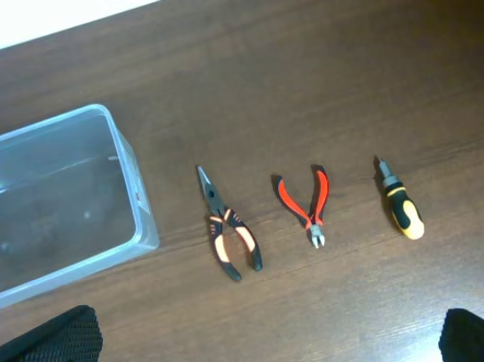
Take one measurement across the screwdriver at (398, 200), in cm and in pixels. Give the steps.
Real size ≈ 11.7 cm
Edge pixels: (378, 160), (418, 239)
Apparent size = √((418 − 378)² + (239 − 160)²) = 89 px
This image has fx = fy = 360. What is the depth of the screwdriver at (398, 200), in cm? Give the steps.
Depth = focal length × real size ÷ apparent size = 360 × 11.7 ÷ 89 = 47.3 cm
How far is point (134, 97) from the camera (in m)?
0.548
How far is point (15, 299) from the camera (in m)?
0.437
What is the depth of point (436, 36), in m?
0.563
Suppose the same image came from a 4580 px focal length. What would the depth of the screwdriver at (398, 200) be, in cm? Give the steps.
Depth = focal length × real size ÷ apparent size = 4580 × 11.7 ÷ 89 = 602.1 cm
